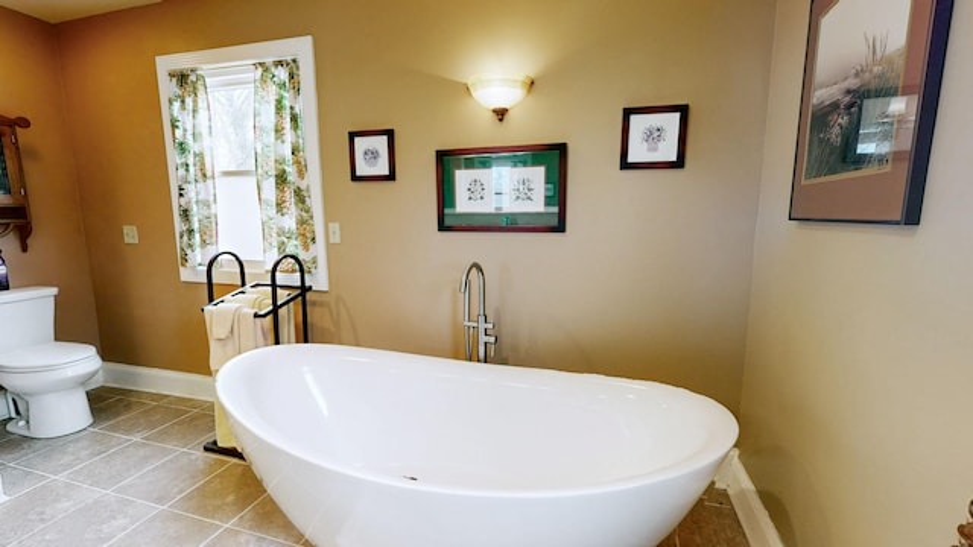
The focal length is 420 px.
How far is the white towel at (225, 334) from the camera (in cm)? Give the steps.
Endpoints: (207, 305), (214, 373)
Physical size: about 35.2 cm
Size in pixels = sqrt((214 - 207)^2 + (373 - 305)^2) = 68 px
Distance = focal length * physical size / size in pixels = 420 * 35.2 / 68 = 217.4 cm
